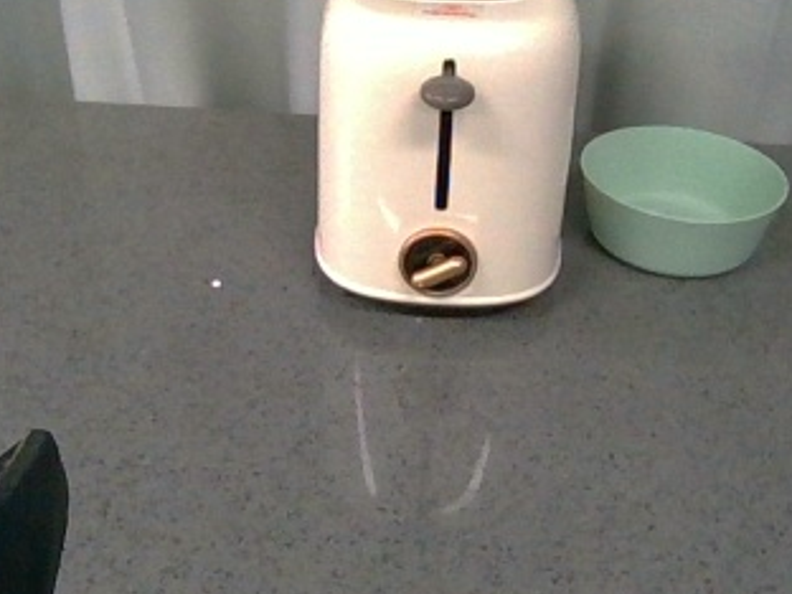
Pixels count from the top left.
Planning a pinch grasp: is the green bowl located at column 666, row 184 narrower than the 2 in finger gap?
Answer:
no
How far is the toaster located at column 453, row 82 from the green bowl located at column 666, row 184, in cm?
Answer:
Straight line: 25.9 cm.
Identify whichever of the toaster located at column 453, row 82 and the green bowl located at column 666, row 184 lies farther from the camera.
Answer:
Farther: the green bowl
